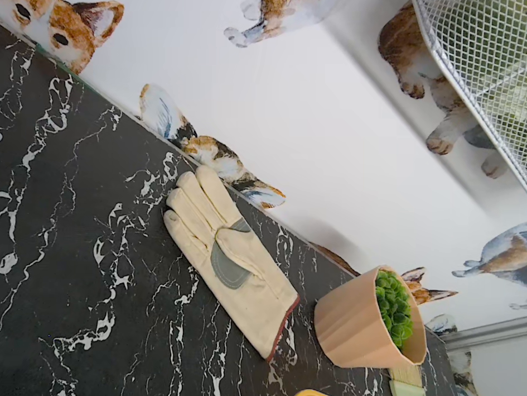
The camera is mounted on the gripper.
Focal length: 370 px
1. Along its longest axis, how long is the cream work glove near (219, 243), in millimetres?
243 millimetres
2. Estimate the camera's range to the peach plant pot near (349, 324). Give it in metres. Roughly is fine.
0.53 metres
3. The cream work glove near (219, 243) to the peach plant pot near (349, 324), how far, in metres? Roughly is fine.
0.22 metres
